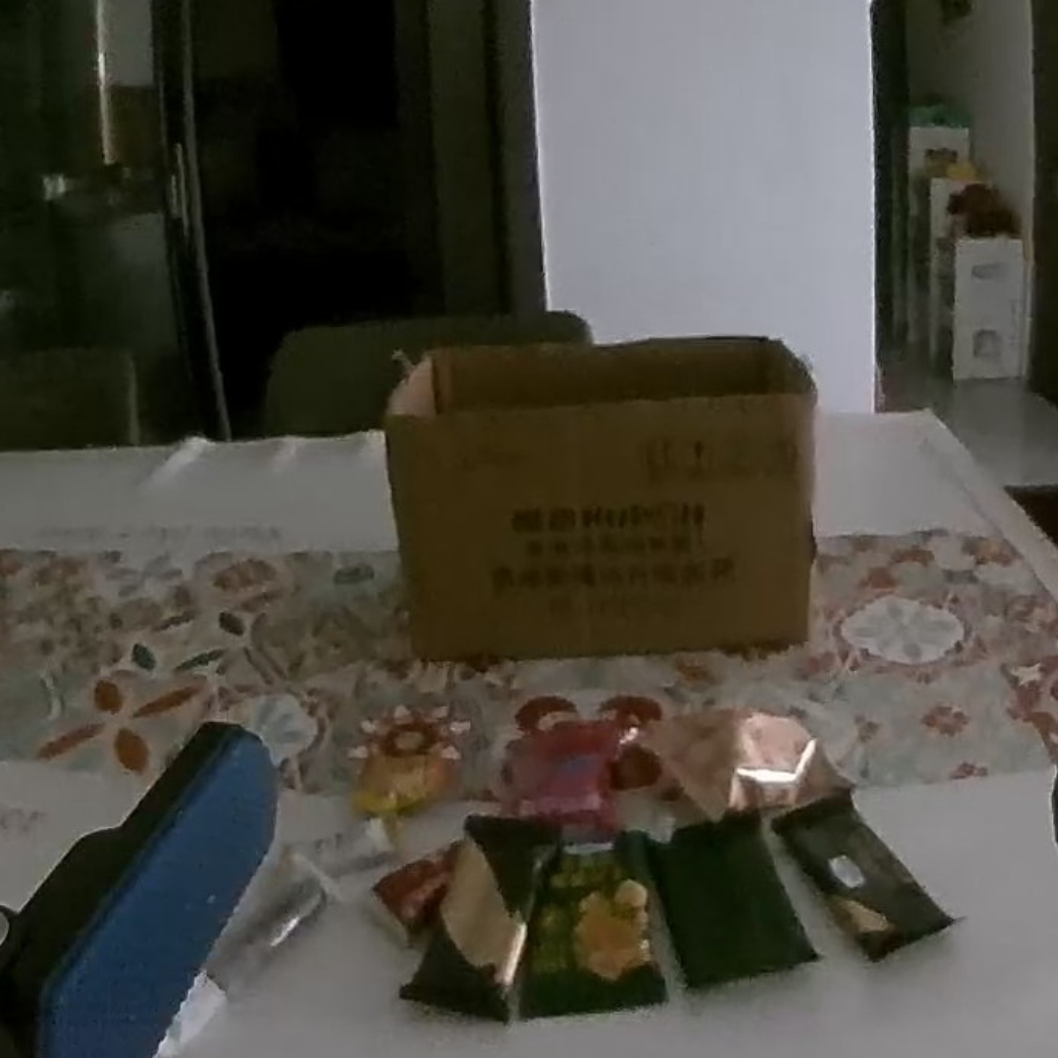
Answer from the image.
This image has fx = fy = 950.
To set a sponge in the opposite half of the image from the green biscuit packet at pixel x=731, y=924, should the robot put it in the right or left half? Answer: left
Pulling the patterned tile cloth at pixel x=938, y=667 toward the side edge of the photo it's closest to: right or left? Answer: right
